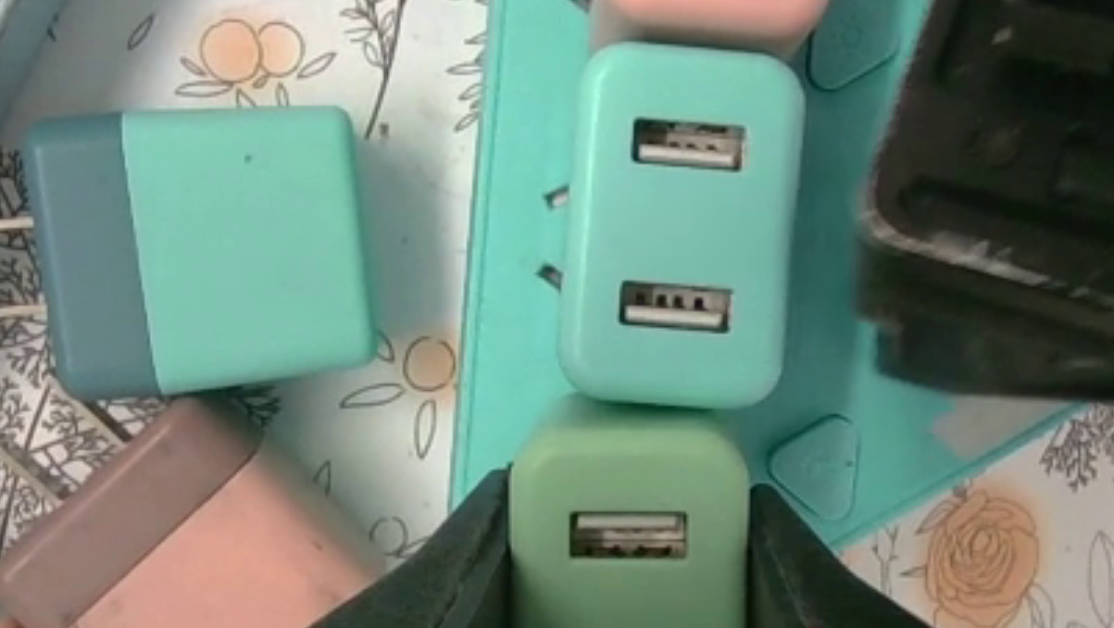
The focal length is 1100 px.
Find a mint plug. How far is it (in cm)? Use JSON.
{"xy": [679, 232], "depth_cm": 11.5}
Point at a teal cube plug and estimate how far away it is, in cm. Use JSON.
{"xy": [215, 243], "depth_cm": 15.6}
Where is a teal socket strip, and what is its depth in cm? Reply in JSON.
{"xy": [501, 232], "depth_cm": 14.9}
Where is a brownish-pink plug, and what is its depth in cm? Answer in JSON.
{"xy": [176, 565], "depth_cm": 16.1}
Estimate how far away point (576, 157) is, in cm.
11.5
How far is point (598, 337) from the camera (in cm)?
11.5
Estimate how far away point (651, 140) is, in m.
0.116
